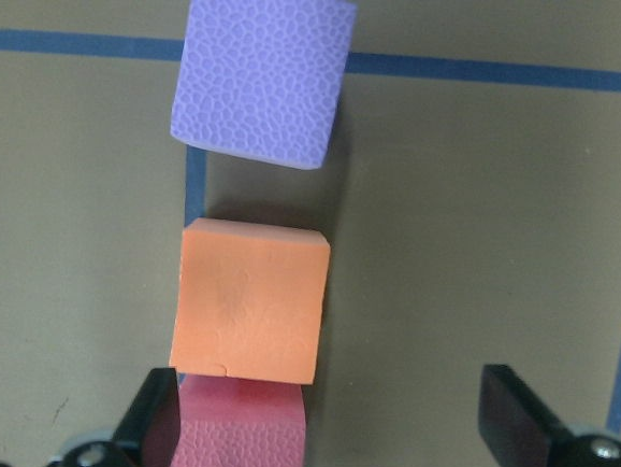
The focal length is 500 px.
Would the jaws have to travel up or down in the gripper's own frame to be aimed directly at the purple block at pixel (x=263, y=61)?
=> up
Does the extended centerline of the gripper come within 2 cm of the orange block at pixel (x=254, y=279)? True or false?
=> false
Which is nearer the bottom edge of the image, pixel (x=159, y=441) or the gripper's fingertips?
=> pixel (x=159, y=441)
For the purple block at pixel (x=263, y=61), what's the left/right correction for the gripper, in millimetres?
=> 23 mm left
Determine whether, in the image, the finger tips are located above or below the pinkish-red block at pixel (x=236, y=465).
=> above
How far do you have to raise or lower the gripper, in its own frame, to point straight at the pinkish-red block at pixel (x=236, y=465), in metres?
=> 0.062 m down
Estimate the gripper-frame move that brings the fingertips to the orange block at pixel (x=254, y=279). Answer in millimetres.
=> 28 mm left, 20 mm up, 47 mm forward
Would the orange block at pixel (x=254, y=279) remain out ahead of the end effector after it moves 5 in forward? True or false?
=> false
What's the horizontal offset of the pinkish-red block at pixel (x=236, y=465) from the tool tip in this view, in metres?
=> 0.037 m left
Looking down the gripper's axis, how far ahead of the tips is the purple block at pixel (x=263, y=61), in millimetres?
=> 45 mm
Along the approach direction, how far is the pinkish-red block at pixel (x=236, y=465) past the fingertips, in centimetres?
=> 4.5 cm
